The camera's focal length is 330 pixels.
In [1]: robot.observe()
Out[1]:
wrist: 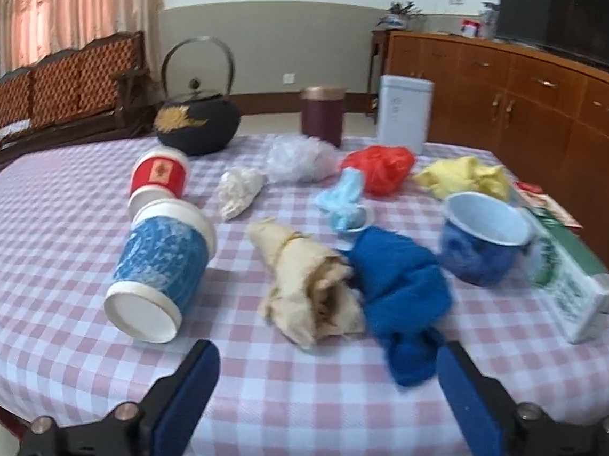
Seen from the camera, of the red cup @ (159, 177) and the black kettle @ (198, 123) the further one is the black kettle.
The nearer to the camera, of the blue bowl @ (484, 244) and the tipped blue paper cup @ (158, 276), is the tipped blue paper cup.
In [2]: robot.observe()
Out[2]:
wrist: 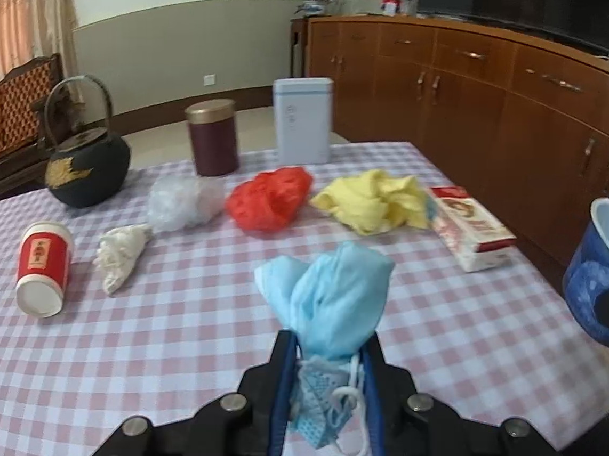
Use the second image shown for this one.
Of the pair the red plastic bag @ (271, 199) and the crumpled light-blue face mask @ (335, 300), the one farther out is the red plastic bag.
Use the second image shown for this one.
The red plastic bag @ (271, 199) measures six centimetres across.
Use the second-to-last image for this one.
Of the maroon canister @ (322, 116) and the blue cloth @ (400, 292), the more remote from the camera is the maroon canister.
